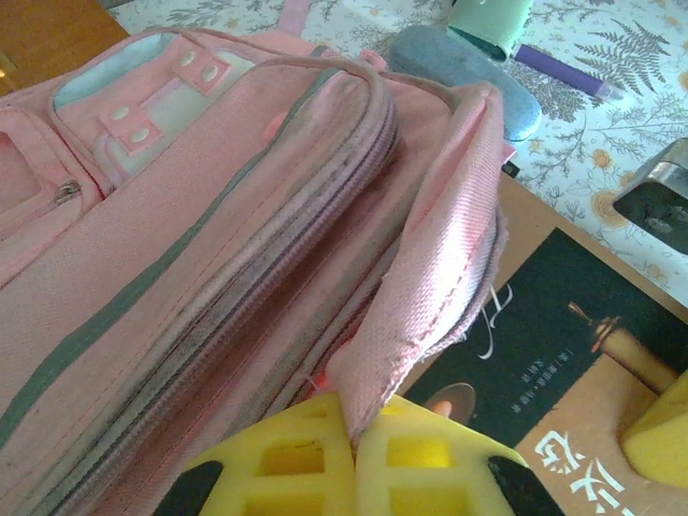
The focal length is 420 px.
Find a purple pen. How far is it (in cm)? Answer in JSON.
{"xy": [527, 54], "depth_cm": 43.8}
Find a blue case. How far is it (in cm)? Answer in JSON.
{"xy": [435, 56], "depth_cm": 38.9}
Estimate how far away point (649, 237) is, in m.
0.378
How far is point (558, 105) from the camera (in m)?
0.427
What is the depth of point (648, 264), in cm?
36.6
